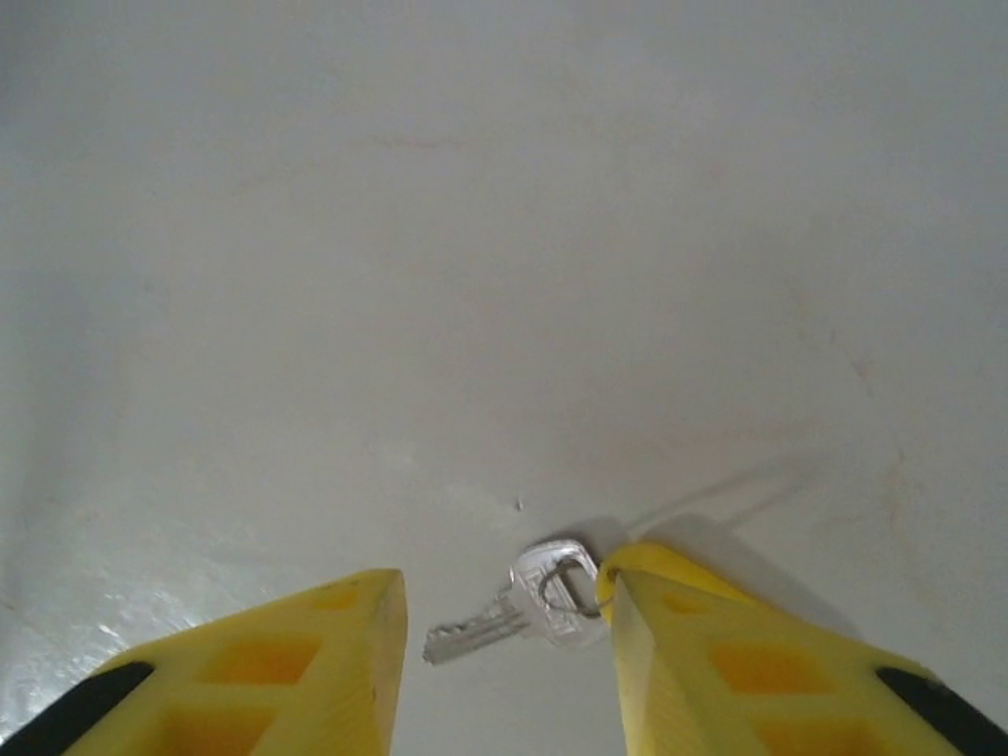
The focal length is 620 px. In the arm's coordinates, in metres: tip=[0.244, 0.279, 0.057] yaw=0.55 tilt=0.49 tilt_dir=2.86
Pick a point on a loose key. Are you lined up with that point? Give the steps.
Loose key: pixel (520, 608)
Going straight down, the gripper lands at: (576, 512)
Gap right in the picture ~ -0.012 m
Gap up in the picture ~ -0.025 m
Picture right, in the arm's axes = (cos(yaw), sin(yaw)) = (cos(0.55), sin(0.55)) = (0.853, 0.523)
Picture up, in the arm's axes = (-sin(yaw), cos(yaw)) = (-0.523, 0.853)
Move = gap right * picture right + gap up * picture up = -0.012 * (0.853, 0.523) + (-0.025) * (-0.523, 0.853) = (0.003, -0.028) m
New position = tip + move = (0.244, 0.279) + (0.003, -0.028) = (0.247, 0.251) m
Distance to move = sqrt(0.003**2 + (-0.028)**2) = 0.028 m
Lined up (within 0.02 m)? 0.028 >= 0.02, so no
